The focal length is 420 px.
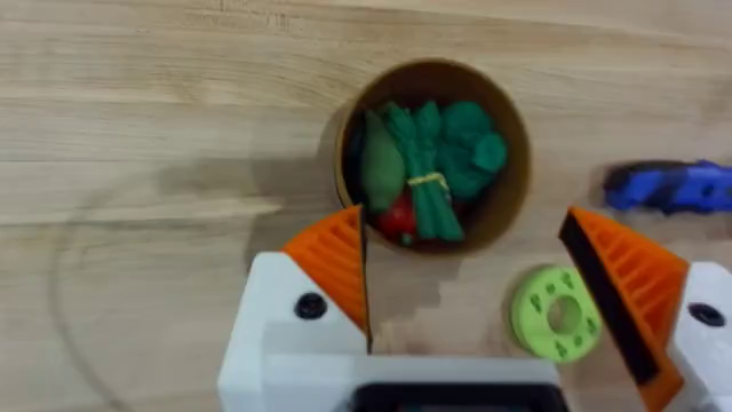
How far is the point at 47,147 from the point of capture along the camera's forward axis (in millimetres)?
310

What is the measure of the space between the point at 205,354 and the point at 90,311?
90 mm

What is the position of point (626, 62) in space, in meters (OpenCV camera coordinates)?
(0.279, -0.156, 0.440)

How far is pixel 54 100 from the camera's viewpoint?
31.2 centimetres

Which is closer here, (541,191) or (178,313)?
(178,313)

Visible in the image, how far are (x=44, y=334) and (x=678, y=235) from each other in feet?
1.944

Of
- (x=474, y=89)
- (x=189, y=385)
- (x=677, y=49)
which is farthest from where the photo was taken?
(x=677, y=49)

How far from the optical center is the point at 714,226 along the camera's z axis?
0.456 metres

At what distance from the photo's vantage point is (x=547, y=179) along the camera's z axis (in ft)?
1.348

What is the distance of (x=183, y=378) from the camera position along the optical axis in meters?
0.327

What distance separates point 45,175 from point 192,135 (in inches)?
4.27

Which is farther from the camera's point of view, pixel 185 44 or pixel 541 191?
pixel 541 191

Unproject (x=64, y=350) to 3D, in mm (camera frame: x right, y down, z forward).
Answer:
(-221, 104, 309)

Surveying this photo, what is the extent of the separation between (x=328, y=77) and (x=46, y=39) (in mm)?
214

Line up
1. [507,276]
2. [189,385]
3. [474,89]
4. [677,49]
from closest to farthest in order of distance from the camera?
[474,89], [189,385], [507,276], [677,49]

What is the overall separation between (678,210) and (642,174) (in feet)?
0.202

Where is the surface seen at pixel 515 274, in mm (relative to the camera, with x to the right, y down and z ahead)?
(146, 61, 398)

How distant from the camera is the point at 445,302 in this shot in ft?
1.247

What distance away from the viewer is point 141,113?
12.84 inches

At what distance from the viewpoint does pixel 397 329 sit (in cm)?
36.9

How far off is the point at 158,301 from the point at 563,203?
14.87 inches

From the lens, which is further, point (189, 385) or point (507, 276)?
point (507, 276)

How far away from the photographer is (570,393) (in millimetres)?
406
